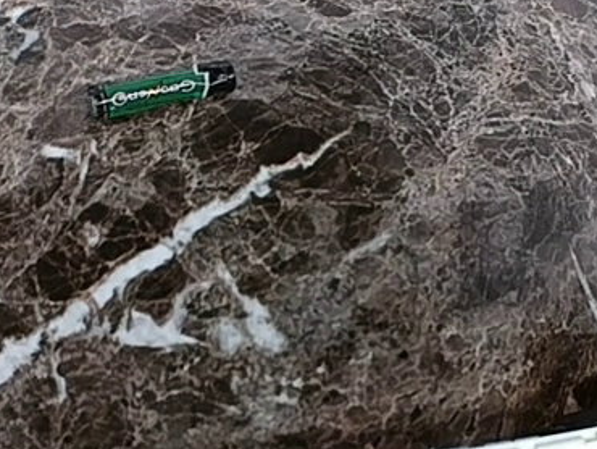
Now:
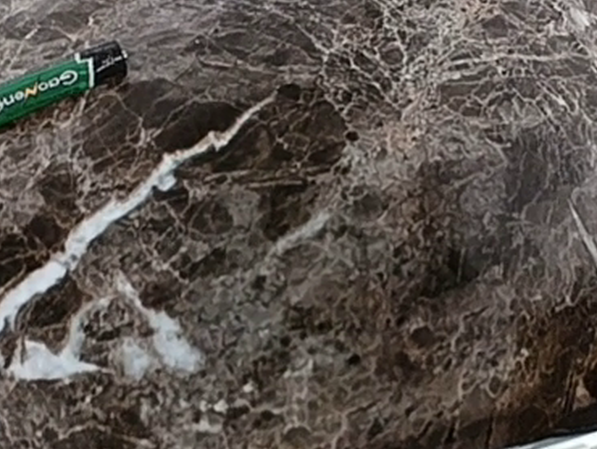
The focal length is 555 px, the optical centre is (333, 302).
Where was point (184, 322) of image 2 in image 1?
[273, 309]
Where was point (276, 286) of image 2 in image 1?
[347, 288]
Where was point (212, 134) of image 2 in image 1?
[300, 155]
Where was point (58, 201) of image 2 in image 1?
[168, 192]
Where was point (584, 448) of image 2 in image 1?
[581, 439]
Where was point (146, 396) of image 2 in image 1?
[237, 369]
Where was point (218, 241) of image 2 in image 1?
[303, 245]
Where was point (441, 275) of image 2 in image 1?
[471, 293]
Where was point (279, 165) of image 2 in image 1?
[353, 189]
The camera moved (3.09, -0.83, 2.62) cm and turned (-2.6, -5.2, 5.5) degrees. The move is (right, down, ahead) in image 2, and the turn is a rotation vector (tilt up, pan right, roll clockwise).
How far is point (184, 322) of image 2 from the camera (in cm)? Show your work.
Match in image 1: (273, 309)
Lens distortion: small
With the camera's turn undone = (273, 309) rotated by (2.6, 5.2, -5.5) degrees = (323, 287)
Disparity in x = 323 - 184 = 139 px
Pixels from centre = 323 - 333 = -10 px
Depth = (focal length · move right - pixels from centre · move ahead) / disparity = (555 · 3.09 - (-10) · 2.62) / 139 = (1714.95 - (-26.2)) / 139 = 1741.15 / 139 = 12.5 cm
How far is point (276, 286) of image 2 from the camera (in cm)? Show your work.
Match in image 1: (347, 288)
Lens distortion: small
With the camera's turn undone = (347, 288) rotated by (2.6, 5.2, -5.5) degrees = (395, 259)
Disparity in x = 395 - 276 = 119 px
Pixels from centre = 395 - 333 = 62 px
Depth = (focal length · move right - pixels from centre · move ahead) / disparity = (555 · 3.09 - 62 · 2.62) / 119 = (1714.95 - 162.44) / 119 = 1552.51 / 119 = 13.0 cm
